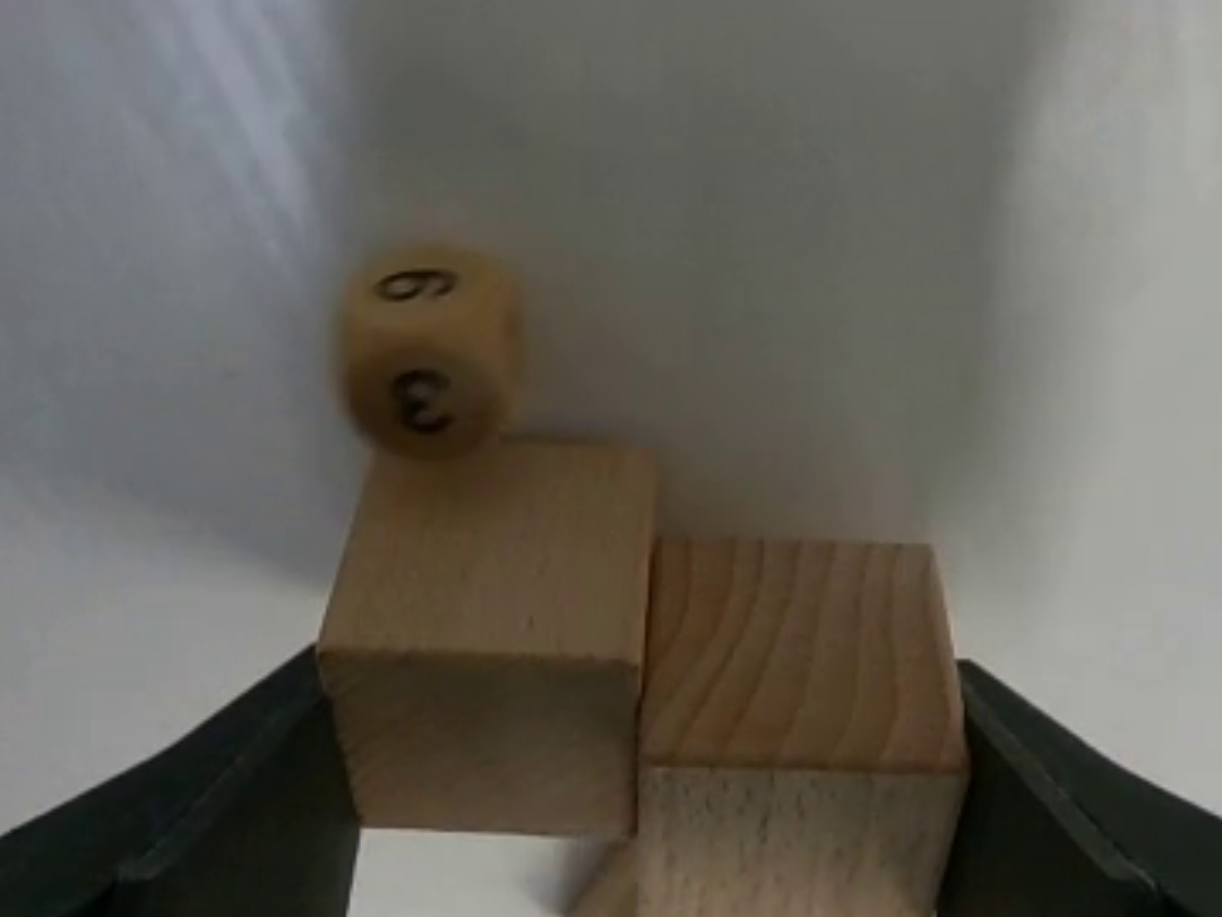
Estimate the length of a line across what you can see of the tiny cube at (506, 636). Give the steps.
Real size ≈ 2.9 cm
Edges: (324, 624), (643, 646)
Size in the image = √((643 − 324)² + (646 − 624)²) = 320 px
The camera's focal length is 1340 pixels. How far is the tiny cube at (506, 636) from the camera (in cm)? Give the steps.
Depth = focal length × real size / size in the image = 1340 × 2.9 / 320 = 12.1 cm
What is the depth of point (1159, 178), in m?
0.123
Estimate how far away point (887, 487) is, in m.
0.148
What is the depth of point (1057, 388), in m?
0.139
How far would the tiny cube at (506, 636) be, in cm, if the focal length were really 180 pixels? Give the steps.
Depth = focal length × real size / size in the image = 180 × 2.9 / 320 = 1.6 cm
